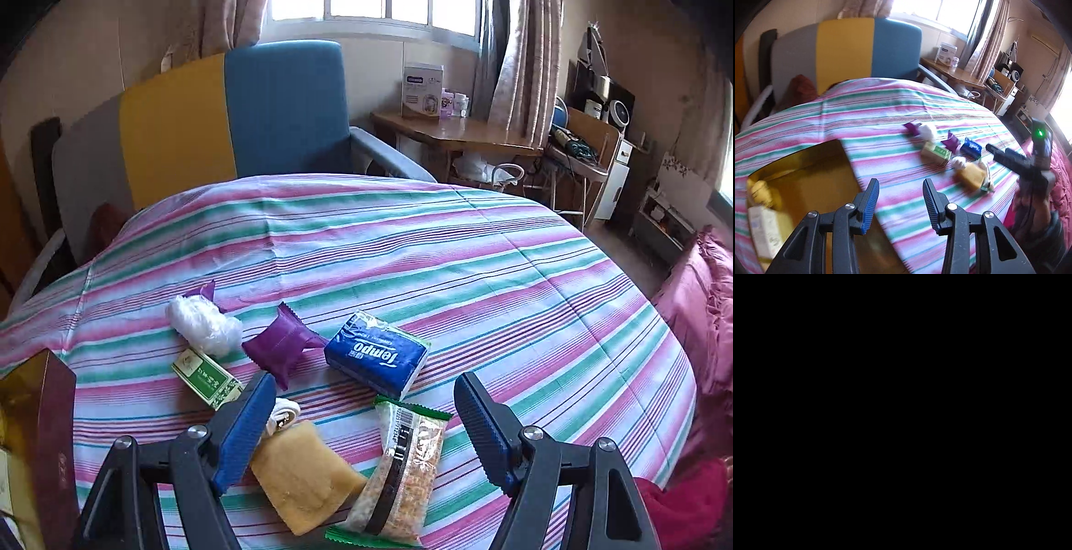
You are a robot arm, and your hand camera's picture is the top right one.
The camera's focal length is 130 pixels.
- Judging from the image, how far is the gold tray @ (804, 179) from point (887, 164)? I need it in inches. Round it.
- Roughly 8 inches in a straight line.
- Can you tell me which is farther away, point (914, 235) or point (844, 52)?
- That's point (844, 52).
- Determine the distance from point (934, 220) to point (827, 60). I need it in inches. Round it.
- I'd say 36 inches.
- Relative to the camera, is point (887, 164) farther off than point (934, 220)? Reply YES or NO.
- YES
